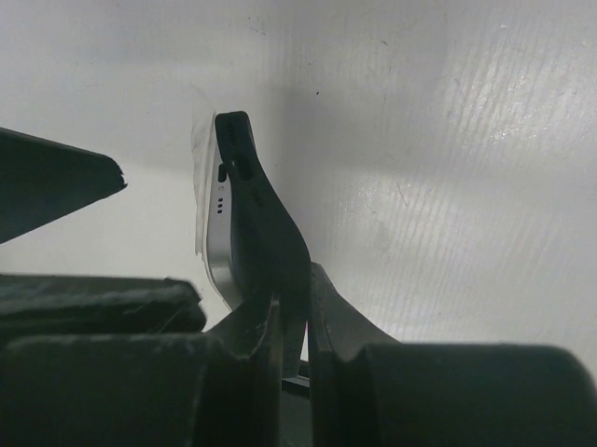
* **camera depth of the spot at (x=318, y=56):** 19.3 centimetres
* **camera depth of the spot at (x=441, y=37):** 17.4 centimetres
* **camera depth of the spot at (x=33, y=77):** 25.0 centimetres
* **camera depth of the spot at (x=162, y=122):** 23.6 centimetres
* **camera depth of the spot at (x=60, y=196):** 13.1 centimetres
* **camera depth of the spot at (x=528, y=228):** 19.8 centimetres
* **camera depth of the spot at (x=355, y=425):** 3.9 centimetres
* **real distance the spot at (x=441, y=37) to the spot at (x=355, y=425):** 18.7 centimetres
